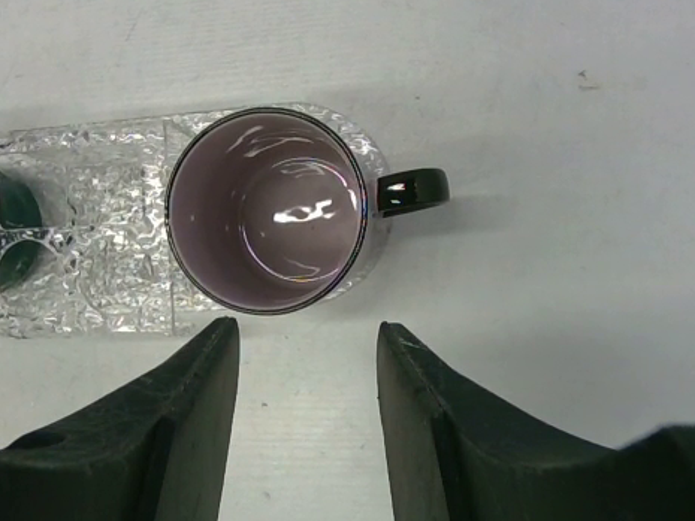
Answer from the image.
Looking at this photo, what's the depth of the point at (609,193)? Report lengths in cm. Estimated at 31.5 centimetres.
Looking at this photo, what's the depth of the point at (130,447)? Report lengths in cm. Estimated at 6.8 centimetres.
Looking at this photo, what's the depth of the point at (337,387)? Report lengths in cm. Estimated at 33.3 centimetres.
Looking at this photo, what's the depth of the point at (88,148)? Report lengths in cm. Estimated at 34.9 centimetres.
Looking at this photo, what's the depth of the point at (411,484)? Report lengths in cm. Estimated at 9.9 centimetres.
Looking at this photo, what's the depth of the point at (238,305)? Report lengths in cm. Estimated at 24.7 centimetres.
